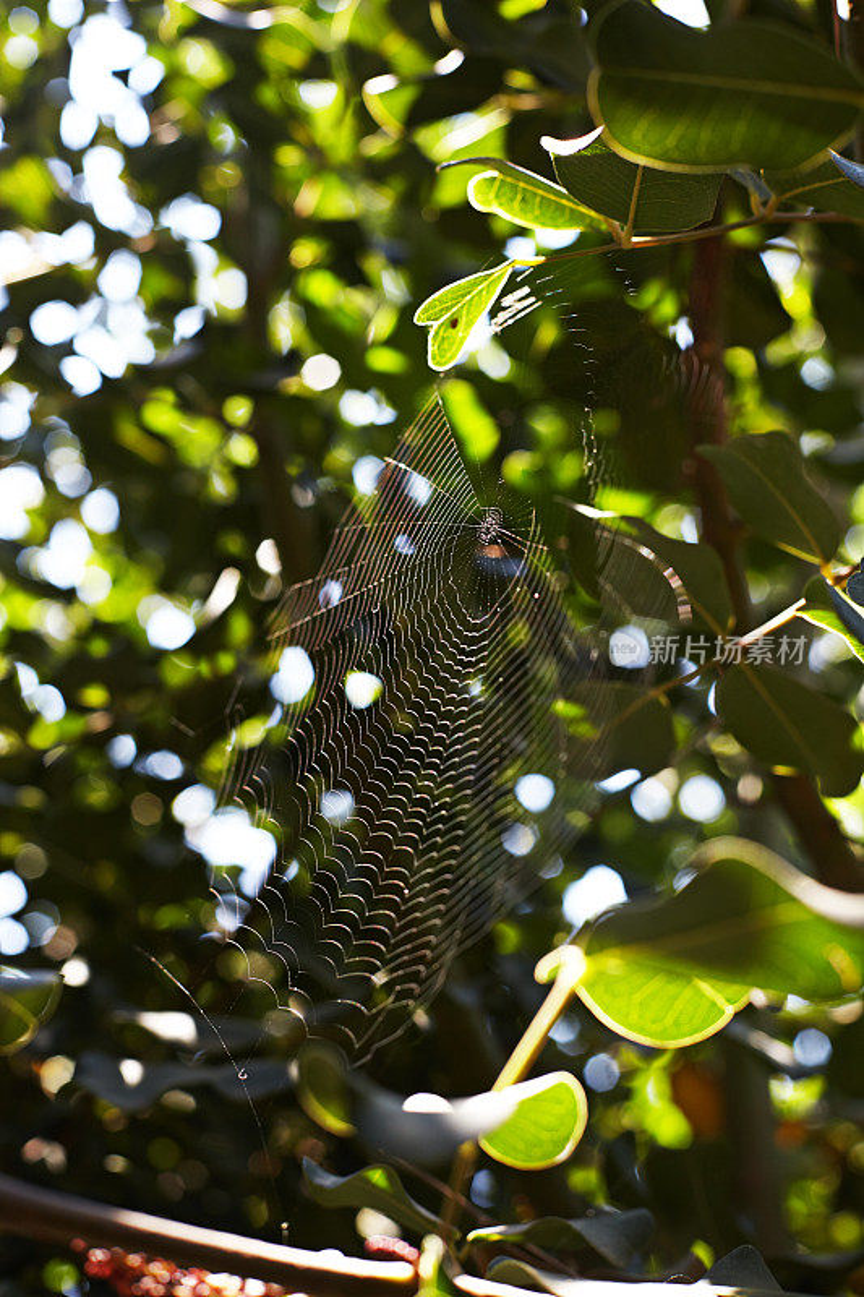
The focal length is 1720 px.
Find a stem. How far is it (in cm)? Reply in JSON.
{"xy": [519, 1059], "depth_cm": 51.5}
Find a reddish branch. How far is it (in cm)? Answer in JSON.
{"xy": [725, 545], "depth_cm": 75.1}
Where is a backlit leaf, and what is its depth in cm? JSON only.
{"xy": [626, 180], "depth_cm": 49.8}
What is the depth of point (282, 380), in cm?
99.0
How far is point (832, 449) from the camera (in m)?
1.029
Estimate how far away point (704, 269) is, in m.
0.761
